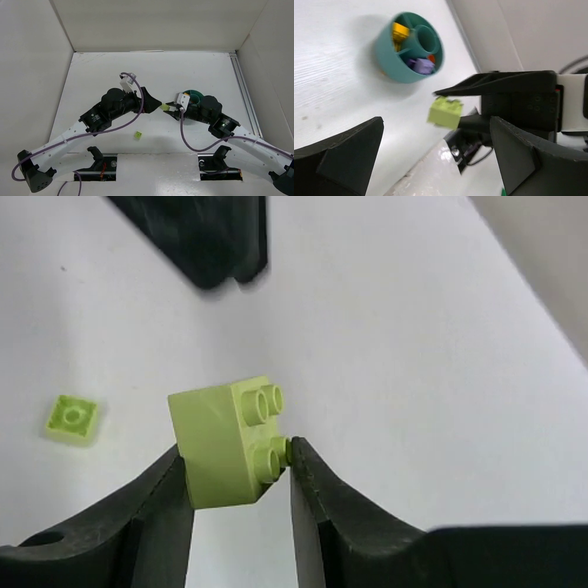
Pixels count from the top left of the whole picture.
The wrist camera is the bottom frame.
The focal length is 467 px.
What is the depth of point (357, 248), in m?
0.577
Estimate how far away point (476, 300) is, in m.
0.594
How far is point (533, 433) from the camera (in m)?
0.508
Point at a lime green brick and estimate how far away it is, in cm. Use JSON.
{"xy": [229, 446], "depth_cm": 12.4}
